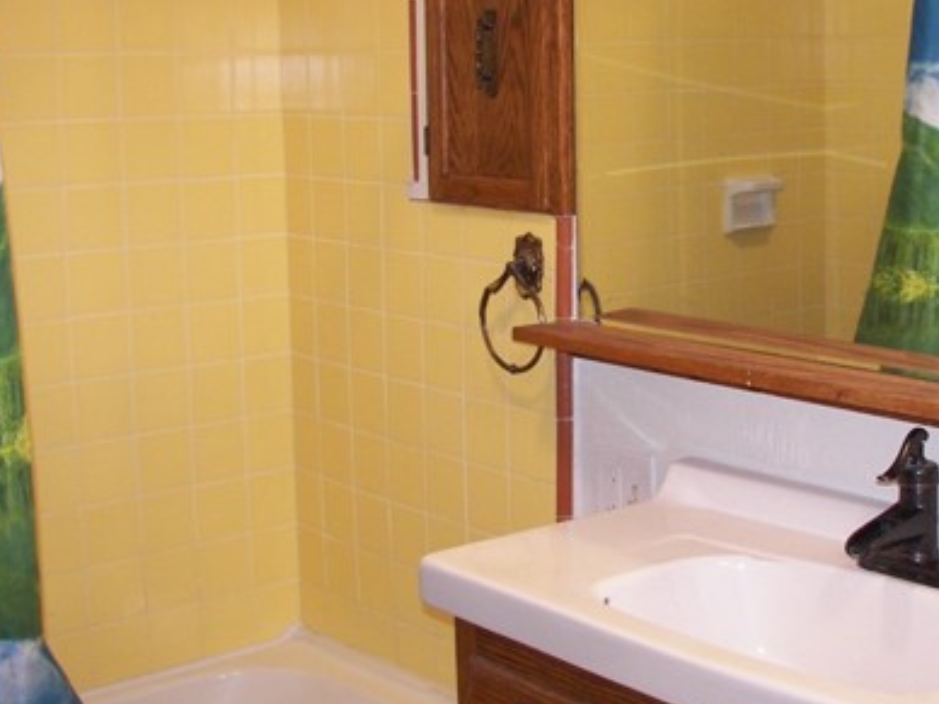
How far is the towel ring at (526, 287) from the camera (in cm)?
250.5
